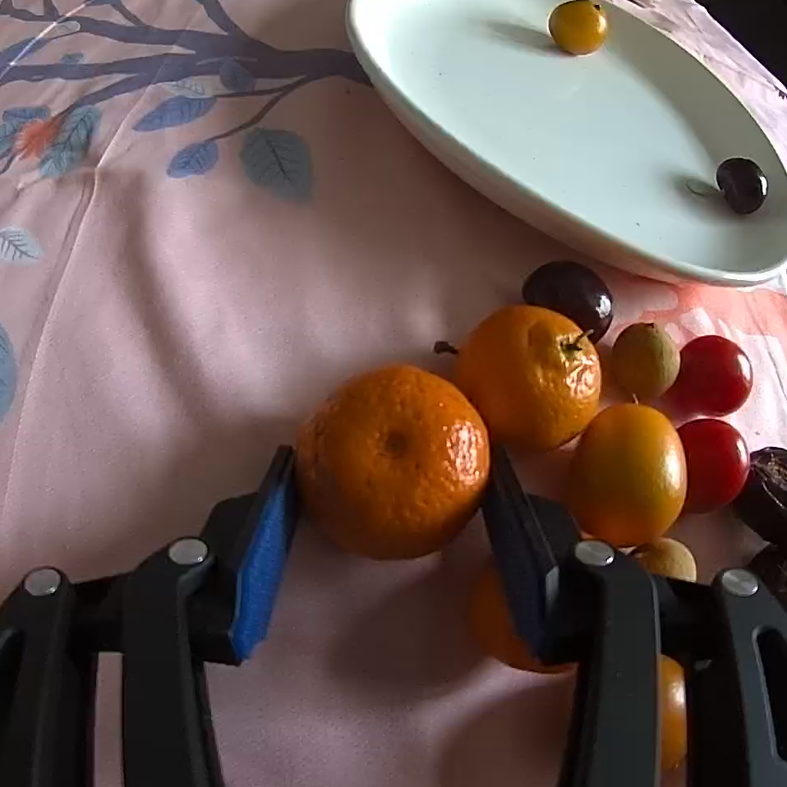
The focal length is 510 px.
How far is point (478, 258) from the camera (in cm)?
17.2
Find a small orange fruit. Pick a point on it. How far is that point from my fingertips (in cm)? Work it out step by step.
Where the fingertips would meet: pixel (387, 459), depth: about 13.1 cm
Small orange fruit: pixel (395, 450), depth: about 10.1 cm
Forward = object depth - fingertip depth = 10.1 - 13.1 = -3.0 cm
Right of the fingertips: about 0.2 cm
Down from the fingertips: about -1.0 cm
Total distance = sqrt(forward^2 + right^2 + down^2) = sqrt((-3.0)^2 + 0.2^2 + (-1.0)^2) = 3.2 cm
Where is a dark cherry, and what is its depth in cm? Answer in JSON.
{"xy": [563, 287], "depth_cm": 14.8}
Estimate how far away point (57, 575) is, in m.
0.065
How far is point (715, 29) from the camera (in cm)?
42.4
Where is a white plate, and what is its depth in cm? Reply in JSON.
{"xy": [586, 146], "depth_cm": 21.5}
